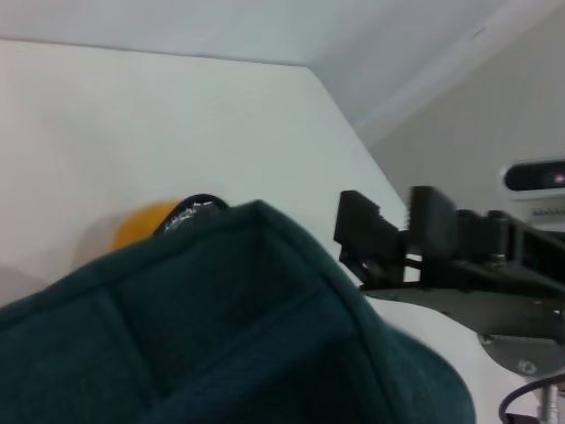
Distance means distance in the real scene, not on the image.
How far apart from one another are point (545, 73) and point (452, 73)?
210mm

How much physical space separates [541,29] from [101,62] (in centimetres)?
116.8

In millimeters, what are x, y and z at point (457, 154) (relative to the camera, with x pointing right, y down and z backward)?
(404, -133, -1574)

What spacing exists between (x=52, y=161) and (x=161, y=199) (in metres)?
0.092

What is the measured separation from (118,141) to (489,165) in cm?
120.8

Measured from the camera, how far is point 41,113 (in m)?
0.454

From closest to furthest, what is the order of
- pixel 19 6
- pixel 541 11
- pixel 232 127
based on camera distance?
1. pixel 19 6
2. pixel 232 127
3. pixel 541 11

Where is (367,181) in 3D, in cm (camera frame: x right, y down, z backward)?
(10.3, -3.8, -82.4)

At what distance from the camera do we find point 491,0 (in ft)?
3.578

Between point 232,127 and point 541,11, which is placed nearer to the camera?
point 232,127

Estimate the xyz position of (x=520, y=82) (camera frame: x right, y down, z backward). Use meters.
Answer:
(0.514, -0.282, -1.484)

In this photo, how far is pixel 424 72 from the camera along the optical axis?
1274 millimetres

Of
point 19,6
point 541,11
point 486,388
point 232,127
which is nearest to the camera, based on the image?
point 19,6

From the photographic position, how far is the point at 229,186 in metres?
0.586

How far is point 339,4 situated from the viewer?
2.464 feet

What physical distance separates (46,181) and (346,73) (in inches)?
25.76

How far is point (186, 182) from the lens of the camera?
0.540 meters

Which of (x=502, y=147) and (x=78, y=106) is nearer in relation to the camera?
(x=78, y=106)

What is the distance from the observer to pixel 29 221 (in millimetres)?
398

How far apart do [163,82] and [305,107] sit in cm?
24.7

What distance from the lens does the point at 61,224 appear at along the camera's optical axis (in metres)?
0.416

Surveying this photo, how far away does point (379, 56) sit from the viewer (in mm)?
1022

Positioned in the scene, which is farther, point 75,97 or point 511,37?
point 511,37
